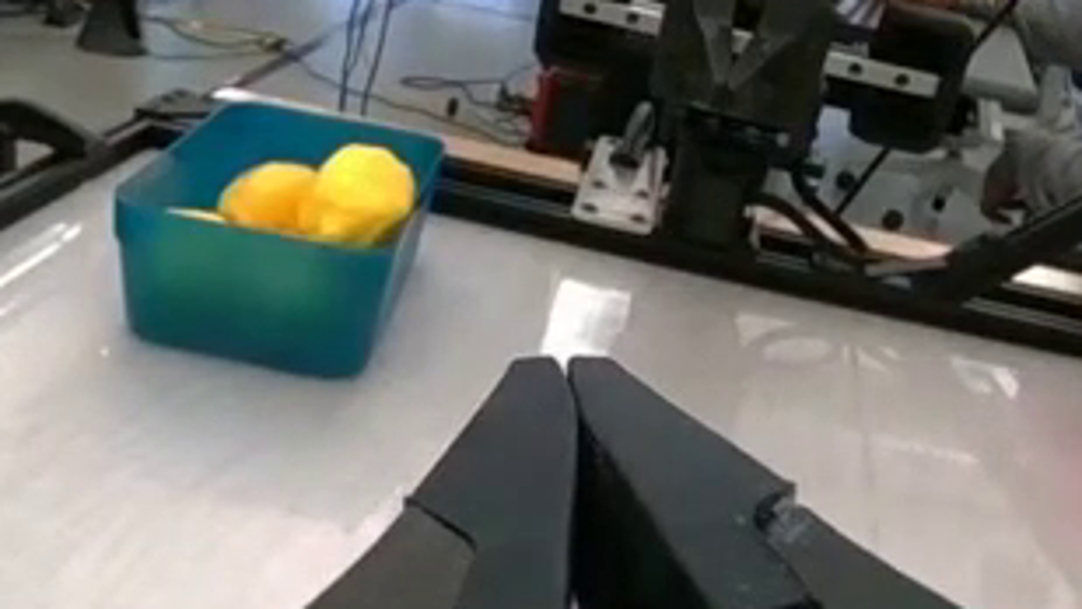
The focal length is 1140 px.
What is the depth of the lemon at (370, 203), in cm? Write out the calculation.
Actual size: about 4.3 cm
Edge pixels: (317, 179), (403, 218)
Size in pixels = sqrt((403 - 317)^2 + (218 - 179)^2) = 94 px
Distance = focal length * actual size / size in pixels = 1140 * 4.3 / 94 = 52.1 cm
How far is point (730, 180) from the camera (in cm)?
68.6
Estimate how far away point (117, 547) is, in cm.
38.4
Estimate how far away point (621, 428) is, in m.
0.088
